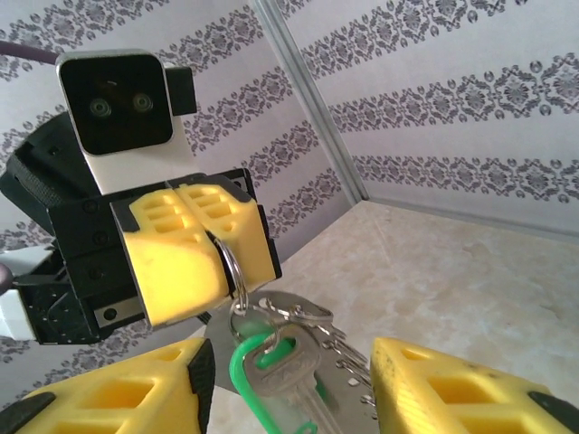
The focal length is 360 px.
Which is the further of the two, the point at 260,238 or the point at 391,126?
the point at 391,126

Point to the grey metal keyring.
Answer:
(233,262)

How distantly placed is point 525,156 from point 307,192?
0.482m

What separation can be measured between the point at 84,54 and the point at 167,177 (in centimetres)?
6.3

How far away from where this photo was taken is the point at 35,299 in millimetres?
247

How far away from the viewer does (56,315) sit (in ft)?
0.816

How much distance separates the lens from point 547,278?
44.4 centimetres

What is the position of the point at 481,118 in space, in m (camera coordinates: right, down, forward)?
(0.280, -0.149, 0.515)

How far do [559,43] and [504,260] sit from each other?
277mm

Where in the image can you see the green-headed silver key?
(280, 371)

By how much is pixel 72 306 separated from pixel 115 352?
0.587 metres

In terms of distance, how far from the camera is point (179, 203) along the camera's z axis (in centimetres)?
14.1

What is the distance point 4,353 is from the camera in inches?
26.03

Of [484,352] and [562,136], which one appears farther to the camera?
[562,136]

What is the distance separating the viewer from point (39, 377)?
27.26 inches

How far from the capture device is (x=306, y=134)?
0.852 metres

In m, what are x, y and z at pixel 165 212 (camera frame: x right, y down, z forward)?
(-0.048, -0.003, 0.136)

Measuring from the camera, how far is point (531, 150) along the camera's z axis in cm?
48.2

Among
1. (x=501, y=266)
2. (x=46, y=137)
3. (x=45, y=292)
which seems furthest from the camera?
(x=501, y=266)
